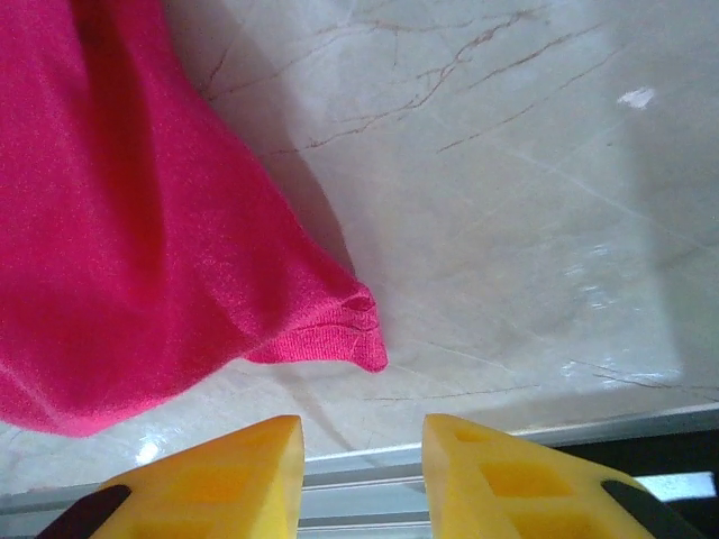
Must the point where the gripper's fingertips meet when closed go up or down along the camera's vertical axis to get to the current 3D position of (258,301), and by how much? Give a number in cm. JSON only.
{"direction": "up", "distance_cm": 2.9}

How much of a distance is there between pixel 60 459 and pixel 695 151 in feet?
0.79

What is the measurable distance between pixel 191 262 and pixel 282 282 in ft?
0.06

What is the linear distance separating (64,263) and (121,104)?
4.4cm

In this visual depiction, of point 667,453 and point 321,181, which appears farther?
point 667,453

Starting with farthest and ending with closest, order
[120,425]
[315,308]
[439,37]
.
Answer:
[120,425] > [315,308] > [439,37]

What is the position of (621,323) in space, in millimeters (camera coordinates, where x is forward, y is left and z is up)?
(96, -58, -12)

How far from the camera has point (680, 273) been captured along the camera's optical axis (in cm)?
8.6

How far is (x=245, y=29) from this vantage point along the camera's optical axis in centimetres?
7.4

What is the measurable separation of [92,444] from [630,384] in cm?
19.0

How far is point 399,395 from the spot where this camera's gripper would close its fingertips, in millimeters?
32

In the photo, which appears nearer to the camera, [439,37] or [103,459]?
[439,37]

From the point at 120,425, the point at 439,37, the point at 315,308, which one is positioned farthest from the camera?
the point at 120,425

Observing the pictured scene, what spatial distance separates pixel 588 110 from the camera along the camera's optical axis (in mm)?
72

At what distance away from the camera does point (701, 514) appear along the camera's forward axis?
12.0 cm

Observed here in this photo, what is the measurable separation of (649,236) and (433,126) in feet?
0.15

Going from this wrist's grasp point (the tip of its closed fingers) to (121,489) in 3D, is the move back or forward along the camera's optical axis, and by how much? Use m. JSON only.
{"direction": "back", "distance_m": 0.030}

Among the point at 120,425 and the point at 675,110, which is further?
the point at 120,425

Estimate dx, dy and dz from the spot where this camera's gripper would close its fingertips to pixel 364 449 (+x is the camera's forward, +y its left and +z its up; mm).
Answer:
(49, -2, -23)

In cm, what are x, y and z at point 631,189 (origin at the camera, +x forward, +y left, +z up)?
(7.8, -5.0, 1.5)

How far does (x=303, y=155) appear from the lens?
0.281 feet

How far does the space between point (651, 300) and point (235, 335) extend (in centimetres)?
8.9

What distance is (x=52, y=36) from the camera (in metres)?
0.08

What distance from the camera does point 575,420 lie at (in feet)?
0.38

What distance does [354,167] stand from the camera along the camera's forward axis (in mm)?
85

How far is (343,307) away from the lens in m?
0.10

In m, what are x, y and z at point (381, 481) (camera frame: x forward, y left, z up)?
(0.152, -0.009, -0.073)
